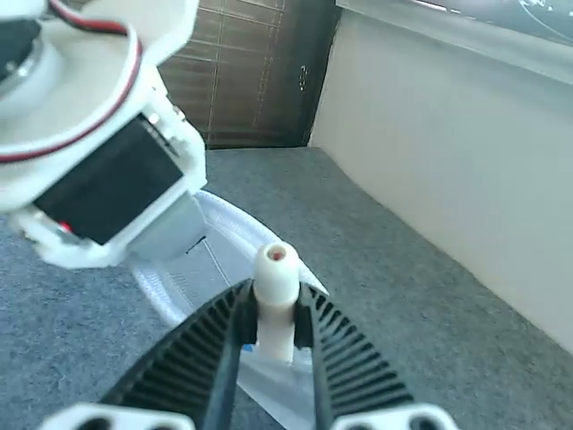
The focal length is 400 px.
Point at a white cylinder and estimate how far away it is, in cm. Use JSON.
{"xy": [277, 287], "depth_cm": 11.5}
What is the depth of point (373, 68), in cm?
59.1
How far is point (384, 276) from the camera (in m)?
0.466
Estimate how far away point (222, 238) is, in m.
0.163
